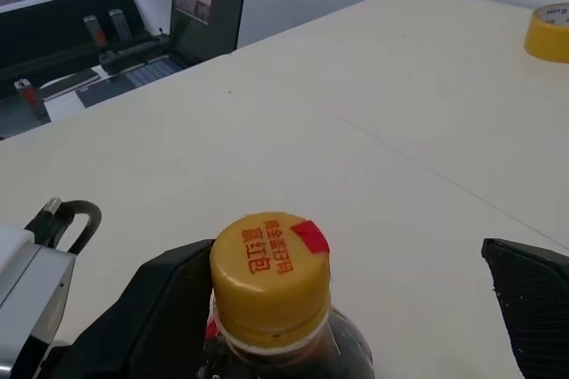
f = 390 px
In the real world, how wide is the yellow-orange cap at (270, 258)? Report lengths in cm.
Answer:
2.6 centimeters
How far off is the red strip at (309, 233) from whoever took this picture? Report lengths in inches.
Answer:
3.7 inches
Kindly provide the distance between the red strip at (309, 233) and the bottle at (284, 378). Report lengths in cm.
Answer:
3.9 centimeters
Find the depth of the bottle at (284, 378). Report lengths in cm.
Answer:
10.0 centimeters
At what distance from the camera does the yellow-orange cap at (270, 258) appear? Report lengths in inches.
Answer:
3.6 inches
